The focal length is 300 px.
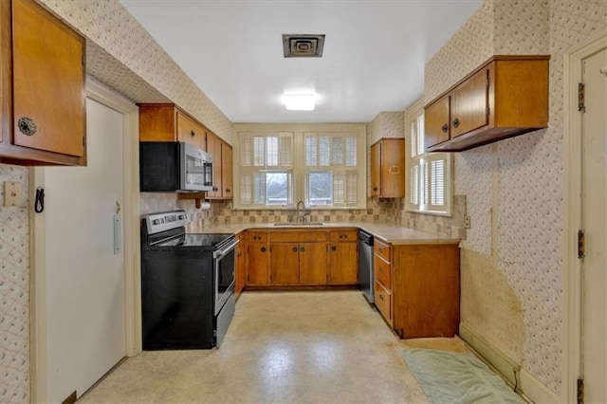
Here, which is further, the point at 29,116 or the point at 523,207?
the point at 523,207

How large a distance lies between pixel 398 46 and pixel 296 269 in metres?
2.93

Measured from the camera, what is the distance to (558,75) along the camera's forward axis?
1718 mm

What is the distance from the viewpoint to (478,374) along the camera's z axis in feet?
7.09

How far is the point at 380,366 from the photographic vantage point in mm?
2295

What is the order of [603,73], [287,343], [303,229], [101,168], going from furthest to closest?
[303,229] → [287,343] → [101,168] → [603,73]

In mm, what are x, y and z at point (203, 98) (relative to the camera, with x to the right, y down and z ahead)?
(-1128, -1170, 3406)

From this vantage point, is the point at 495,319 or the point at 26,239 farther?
the point at 495,319

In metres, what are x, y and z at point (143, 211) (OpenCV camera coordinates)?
(-1.38, 0.08, 2.62)

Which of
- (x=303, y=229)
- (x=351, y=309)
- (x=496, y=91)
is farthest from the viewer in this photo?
(x=303, y=229)

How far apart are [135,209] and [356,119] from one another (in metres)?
3.32

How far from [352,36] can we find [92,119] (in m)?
1.95

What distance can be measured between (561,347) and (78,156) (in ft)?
8.89

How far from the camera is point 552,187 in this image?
5.68 ft

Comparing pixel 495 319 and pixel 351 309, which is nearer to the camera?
pixel 495 319

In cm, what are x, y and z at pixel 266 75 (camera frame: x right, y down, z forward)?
(-35, -122, 291)

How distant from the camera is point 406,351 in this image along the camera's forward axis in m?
2.50

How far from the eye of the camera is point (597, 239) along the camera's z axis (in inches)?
59.3

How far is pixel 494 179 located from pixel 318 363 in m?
1.93

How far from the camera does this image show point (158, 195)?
9.60 feet

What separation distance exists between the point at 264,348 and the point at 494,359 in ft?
5.88

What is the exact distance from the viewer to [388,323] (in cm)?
297

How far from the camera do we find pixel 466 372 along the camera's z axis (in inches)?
86.2
